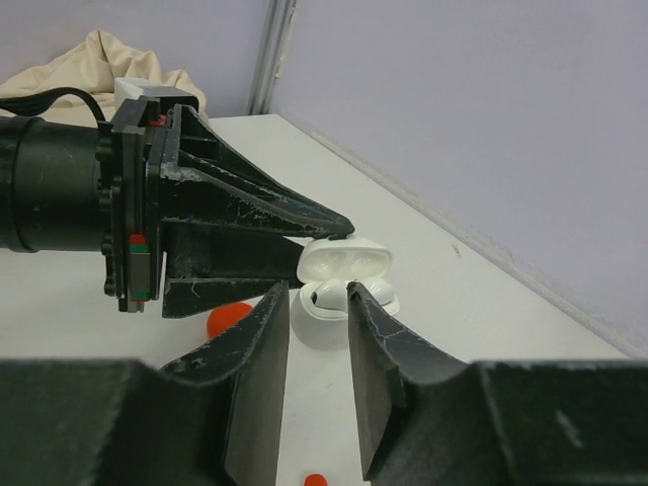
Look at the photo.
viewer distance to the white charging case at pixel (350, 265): 17.4 centimeters
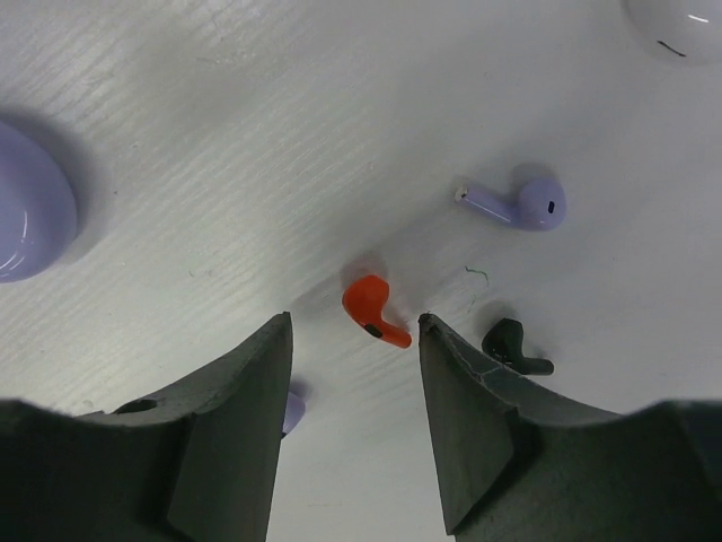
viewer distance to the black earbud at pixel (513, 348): 15.1 centimeters
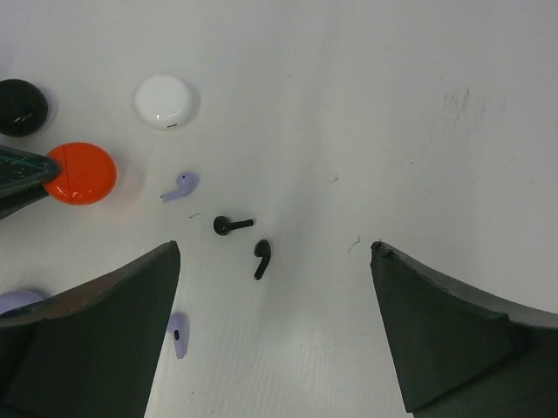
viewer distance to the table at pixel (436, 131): 31.2 centimeters
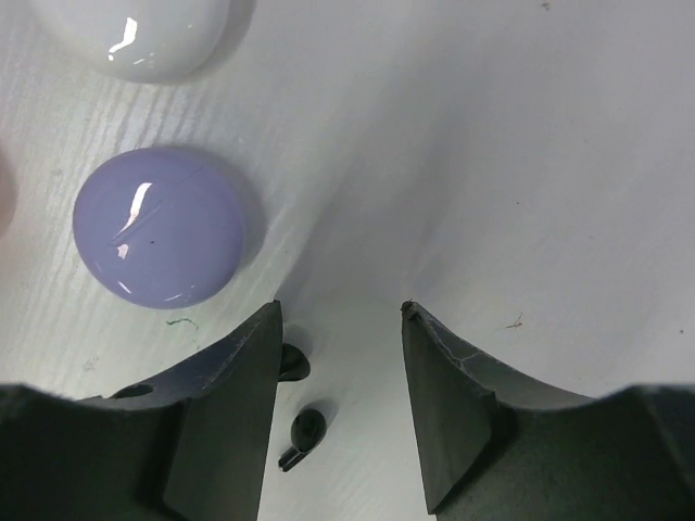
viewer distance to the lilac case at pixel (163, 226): 12.0 centimeters
